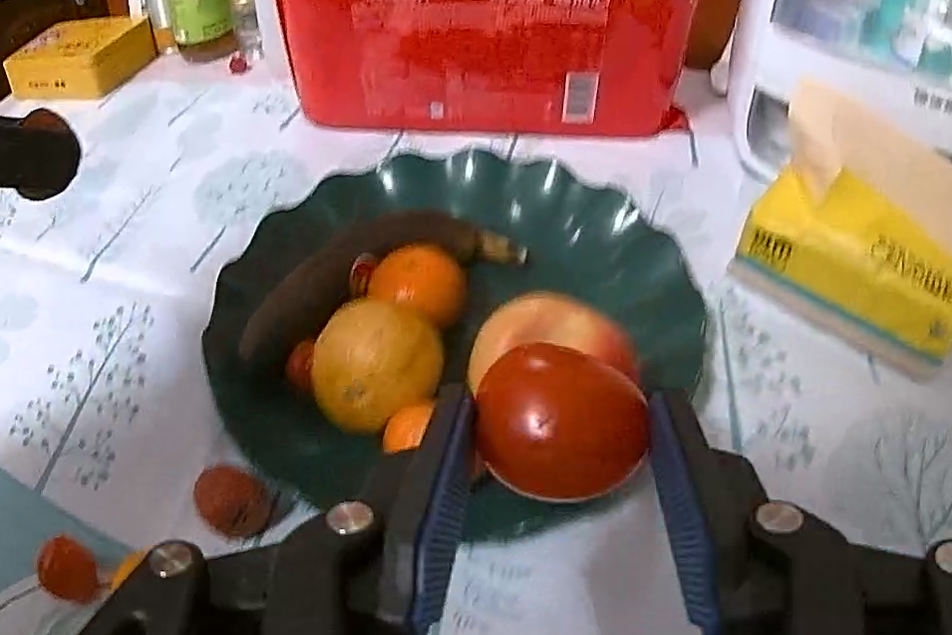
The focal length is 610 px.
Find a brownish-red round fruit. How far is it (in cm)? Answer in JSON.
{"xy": [235, 503], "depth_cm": 19.6}
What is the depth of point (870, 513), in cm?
23.3
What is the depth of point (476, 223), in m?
0.35
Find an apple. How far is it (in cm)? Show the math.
Location: (534, 319)
Endpoints: (473, 345), (626, 334)
Apparent size = √((626 - 473)² + (345 - 334)²) = 153 px
Actual size ≈ 5.9 cm
Distance = focal length × actual size / apparent size = 610 × 5.9 / 153 = 23.5 cm
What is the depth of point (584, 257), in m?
0.34
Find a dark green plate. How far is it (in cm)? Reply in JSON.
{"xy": [589, 242], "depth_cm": 34.3}
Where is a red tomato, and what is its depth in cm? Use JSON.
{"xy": [561, 427], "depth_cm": 11.1}
